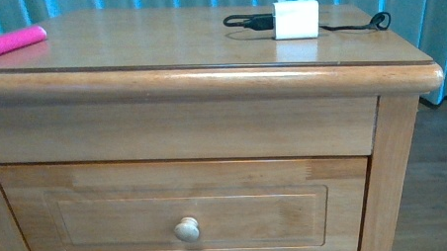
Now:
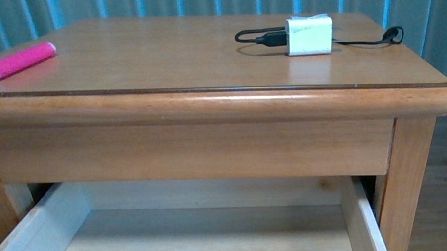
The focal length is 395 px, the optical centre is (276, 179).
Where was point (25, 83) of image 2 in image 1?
[13, 62]
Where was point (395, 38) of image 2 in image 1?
[381, 23]
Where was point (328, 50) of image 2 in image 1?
[315, 34]
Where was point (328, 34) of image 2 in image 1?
[315, 17]
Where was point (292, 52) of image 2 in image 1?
[279, 36]
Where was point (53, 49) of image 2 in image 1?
[44, 33]
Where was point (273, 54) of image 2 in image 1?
[260, 38]
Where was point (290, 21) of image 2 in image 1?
[276, 4]
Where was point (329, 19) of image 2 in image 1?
[316, 2]
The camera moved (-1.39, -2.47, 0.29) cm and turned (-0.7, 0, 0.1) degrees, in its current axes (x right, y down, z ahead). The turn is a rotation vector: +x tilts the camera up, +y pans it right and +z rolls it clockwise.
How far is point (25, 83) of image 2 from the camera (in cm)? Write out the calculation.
In image 1: (13, 62)
Lens distortion: small
Corrected for the turn = (13, 62) rotated by (0.7, 0, -0.1) degrees = (12, 57)
Disparity in y = 57 - 83 = -26 px
Pixels from centre = 57 - 179 = -122 px
Depth = (focal length × move down - pixels from centre × move ahead) / disparity = (395 × (-2.47) - (-122) × 0.29) / (-26) = (-975.65 - (-35.38)) / (-26) = -940.27 / (-26) = 36.2 cm
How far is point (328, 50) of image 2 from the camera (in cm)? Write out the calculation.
In image 1: (315, 34)
Lens distortion: small
Corrected for the turn = (315, 34) rotated by (0.7, 0, -0.1) degrees = (315, 28)
Disparity in y = 28 - 50 = -22 px
Pixels from centre = 28 - 179 = -151 px
Depth = (focal length × move down - pixels from centre × move ahead) / disparity = (395 × (-2.47) - (-151) × 0.29) / (-22) = (-975.65 - (-43.79)) / (-22) = -931.86 / (-22) = 42.4 cm
